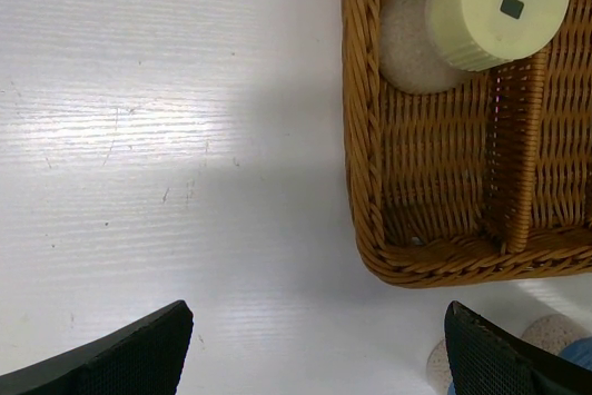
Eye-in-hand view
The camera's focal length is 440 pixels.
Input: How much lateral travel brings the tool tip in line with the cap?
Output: Right: 64 mm.
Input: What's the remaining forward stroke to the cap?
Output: Approximately 97 mm.
